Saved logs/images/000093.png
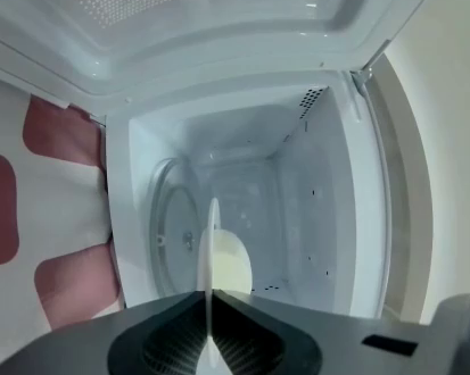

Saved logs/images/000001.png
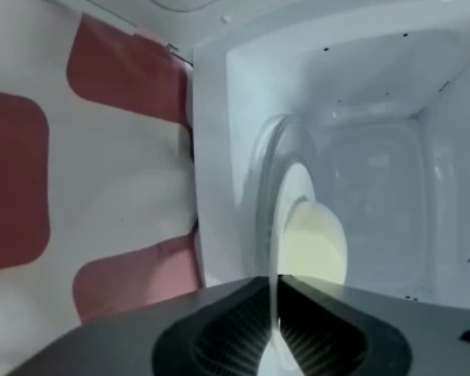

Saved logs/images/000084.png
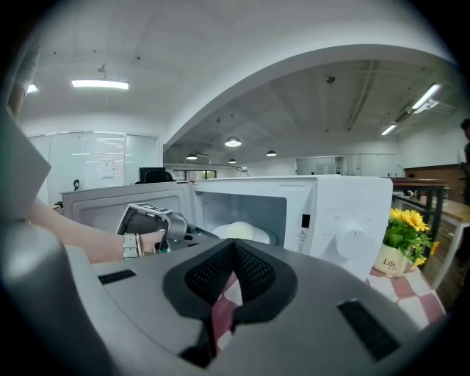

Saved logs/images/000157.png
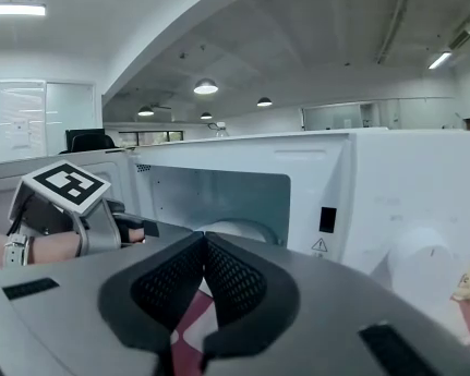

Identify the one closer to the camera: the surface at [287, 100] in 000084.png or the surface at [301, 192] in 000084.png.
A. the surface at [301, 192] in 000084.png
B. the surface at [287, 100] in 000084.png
A
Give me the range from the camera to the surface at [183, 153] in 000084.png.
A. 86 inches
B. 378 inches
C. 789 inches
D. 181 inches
D
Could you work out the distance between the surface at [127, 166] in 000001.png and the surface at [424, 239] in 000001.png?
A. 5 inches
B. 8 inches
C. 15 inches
C
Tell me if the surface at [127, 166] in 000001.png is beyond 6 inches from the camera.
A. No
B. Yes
A
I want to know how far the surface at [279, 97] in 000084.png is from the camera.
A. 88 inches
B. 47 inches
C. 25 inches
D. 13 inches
A
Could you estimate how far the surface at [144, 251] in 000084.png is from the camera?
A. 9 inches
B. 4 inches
B
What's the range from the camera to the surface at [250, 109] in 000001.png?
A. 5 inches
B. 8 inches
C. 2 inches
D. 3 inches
A
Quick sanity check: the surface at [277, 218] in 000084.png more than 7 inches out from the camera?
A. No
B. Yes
B
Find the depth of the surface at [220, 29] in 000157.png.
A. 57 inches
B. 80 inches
B
